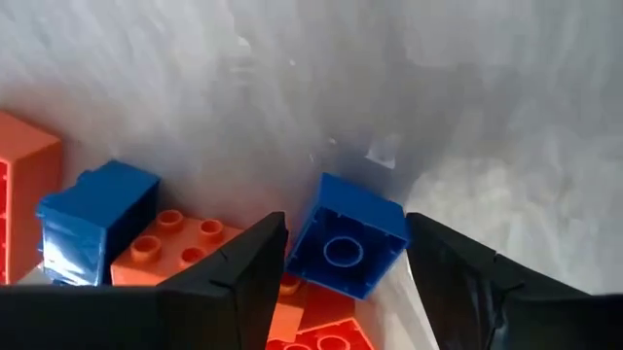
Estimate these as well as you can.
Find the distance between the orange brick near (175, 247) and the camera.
0.105 m
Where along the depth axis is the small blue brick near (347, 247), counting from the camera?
0.098 m
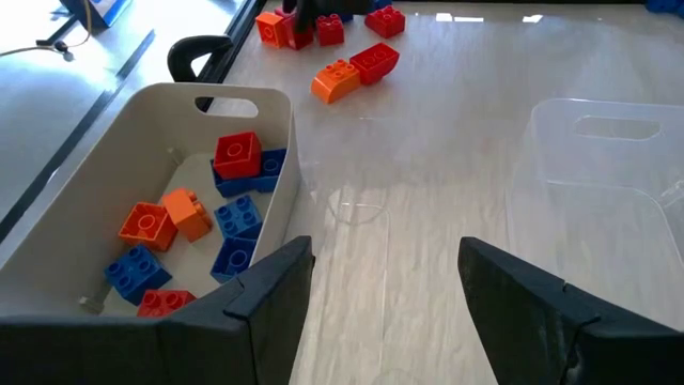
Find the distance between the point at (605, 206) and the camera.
0.288 m
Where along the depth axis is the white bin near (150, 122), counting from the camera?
0.296 m
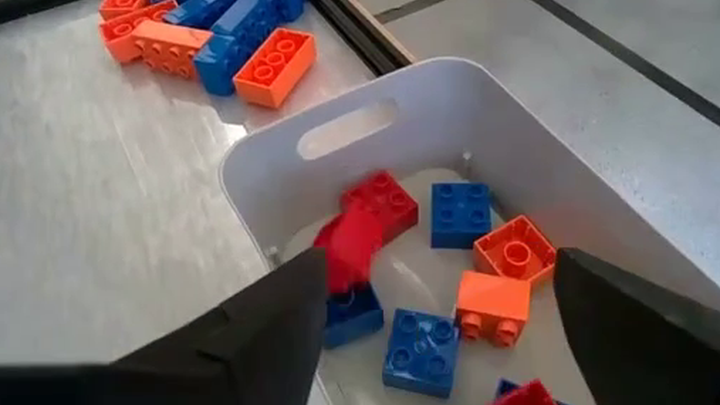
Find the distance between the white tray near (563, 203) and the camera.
0.206 m
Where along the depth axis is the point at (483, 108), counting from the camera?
0.236 m
